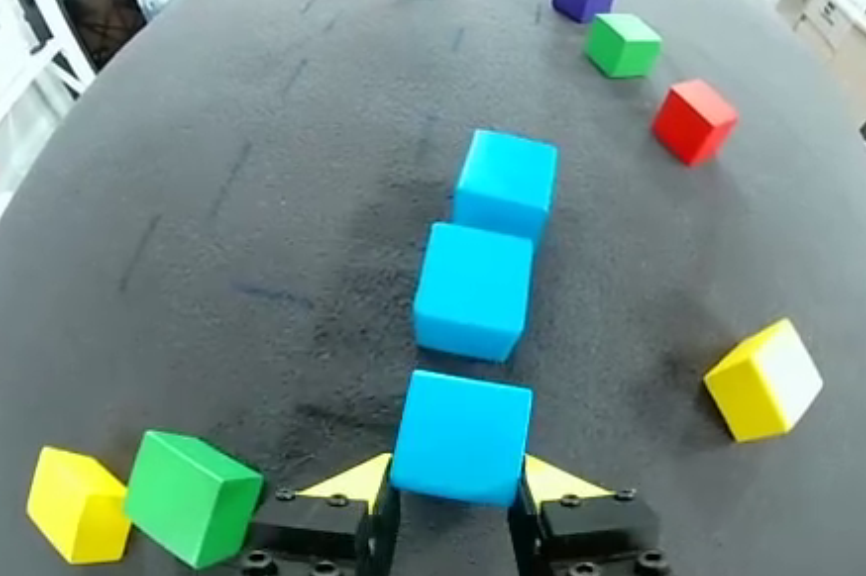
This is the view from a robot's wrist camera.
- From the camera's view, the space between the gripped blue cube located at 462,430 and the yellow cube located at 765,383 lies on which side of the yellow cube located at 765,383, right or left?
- Left.
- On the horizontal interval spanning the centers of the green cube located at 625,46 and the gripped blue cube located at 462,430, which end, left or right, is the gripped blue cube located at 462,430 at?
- Left.
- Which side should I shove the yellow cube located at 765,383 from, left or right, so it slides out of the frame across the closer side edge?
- Left.
